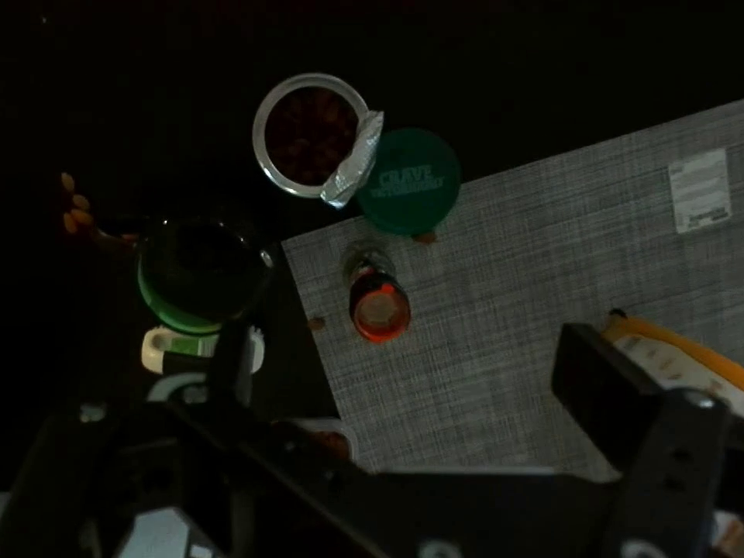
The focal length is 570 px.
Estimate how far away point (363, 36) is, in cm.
43.4
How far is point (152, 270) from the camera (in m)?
0.410
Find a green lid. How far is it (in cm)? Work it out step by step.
Pixel: (410, 180)
Endpoints: (389, 233), (435, 134)
Apparent size = sqrt((435 - 389)^2 + (233 - 134)^2) = 109 px
Actual size: about 8.7 cm
Depth = focal length * actual size / apparent size = 570 * 8.7 / 109 = 45.5 cm
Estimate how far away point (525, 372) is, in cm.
52.7
